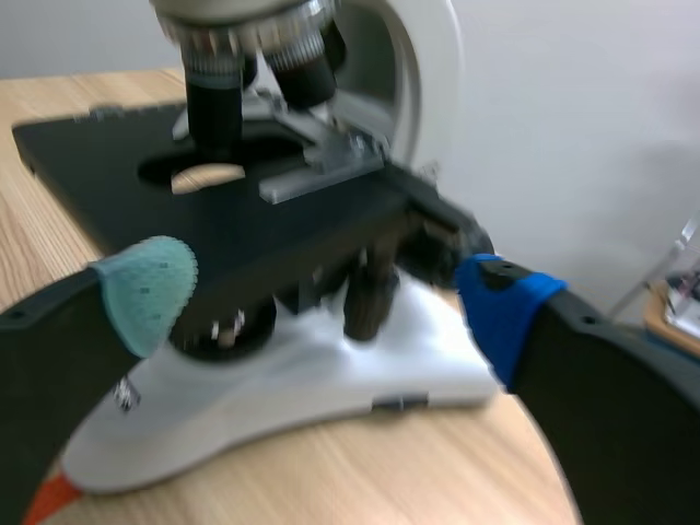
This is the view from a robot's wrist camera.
Q1. Out of the point at (x=396, y=381) and the point at (x=256, y=50), which is closer in?
(A) the point at (x=396, y=381) (B) the point at (x=256, y=50)
A1. (B) the point at (x=256, y=50)

Q2. Checking: how far is the stage at pixel (x=120, y=175) from my camera right now?
(A) 0.310 m (B) 0.168 m
A2. (B) 0.168 m

Q3. I'd like to know the distance between the point at (x=492, y=164) and the stage at pixel (x=120, y=175).
(A) 4.141 m (B) 7.959 m (C) 2.155 m (D) 1.121 m
A3. (D) 1.121 m

